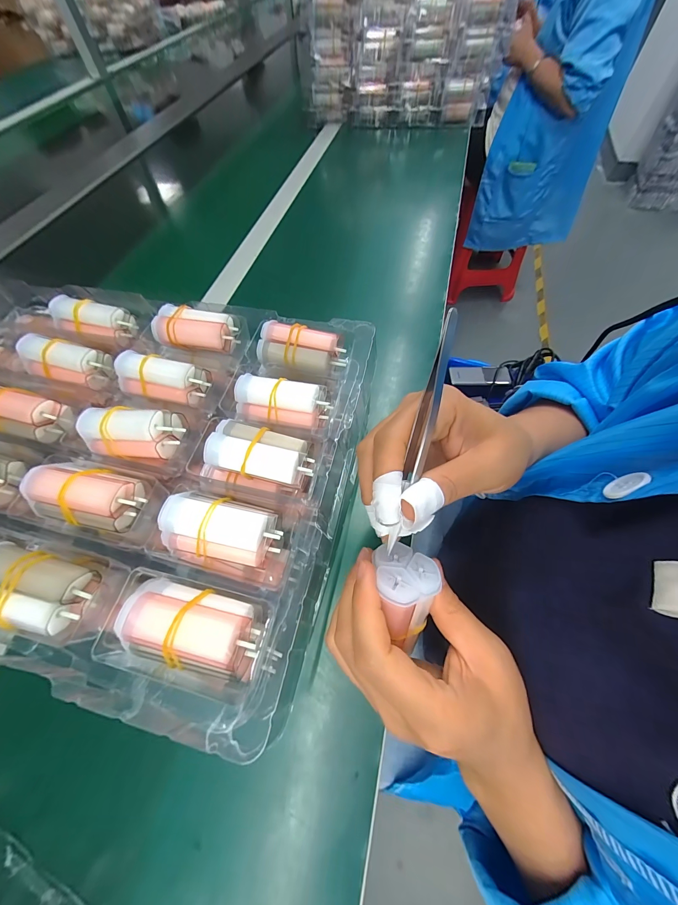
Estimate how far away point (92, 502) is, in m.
0.189
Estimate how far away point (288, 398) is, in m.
0.217
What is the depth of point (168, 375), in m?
0.232
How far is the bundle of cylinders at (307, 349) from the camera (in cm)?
25.1
